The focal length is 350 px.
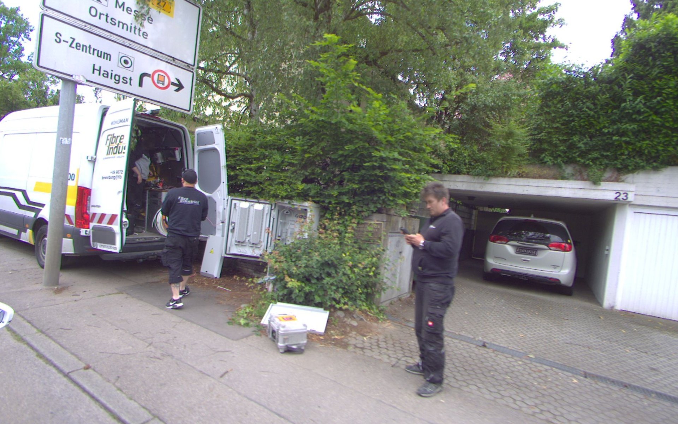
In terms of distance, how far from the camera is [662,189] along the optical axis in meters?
6.92

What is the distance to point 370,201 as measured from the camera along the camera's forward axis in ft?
16.9

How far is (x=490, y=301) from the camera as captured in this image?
266 inches

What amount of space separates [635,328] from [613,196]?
2460mm

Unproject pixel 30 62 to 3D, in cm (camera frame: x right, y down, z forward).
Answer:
(-372, -184, 418)

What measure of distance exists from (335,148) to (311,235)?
1269 millimetres

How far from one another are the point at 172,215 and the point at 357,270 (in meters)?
2.39

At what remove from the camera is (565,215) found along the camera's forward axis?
12.4 meters

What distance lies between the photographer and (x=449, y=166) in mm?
8649

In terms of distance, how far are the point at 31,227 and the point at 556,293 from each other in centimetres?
1068

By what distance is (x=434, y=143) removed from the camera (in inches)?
216

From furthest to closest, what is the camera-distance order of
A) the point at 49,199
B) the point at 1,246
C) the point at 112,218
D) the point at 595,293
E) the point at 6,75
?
the point at 6,75 > the point at 595,293 > the point at 1,246 > the point at 49,199 > the point at 112,218

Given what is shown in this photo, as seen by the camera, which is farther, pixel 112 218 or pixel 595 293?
pixel 595 293

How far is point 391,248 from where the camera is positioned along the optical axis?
17.5 feet

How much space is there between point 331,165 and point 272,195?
3.69ft

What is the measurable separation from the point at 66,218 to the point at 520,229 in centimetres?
880

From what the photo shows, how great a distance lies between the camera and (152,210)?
6.33 meters

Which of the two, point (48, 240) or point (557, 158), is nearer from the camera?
point (48, 240)

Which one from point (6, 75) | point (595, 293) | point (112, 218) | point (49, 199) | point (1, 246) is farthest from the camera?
point (6, 75)

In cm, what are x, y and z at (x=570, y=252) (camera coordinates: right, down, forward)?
(501, 65, 760)

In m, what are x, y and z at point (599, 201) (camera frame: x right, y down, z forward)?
(5.51, -0.40, 7.42)

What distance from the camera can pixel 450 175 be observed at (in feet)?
28.1

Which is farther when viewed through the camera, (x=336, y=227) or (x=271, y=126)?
(x=271, y=126)
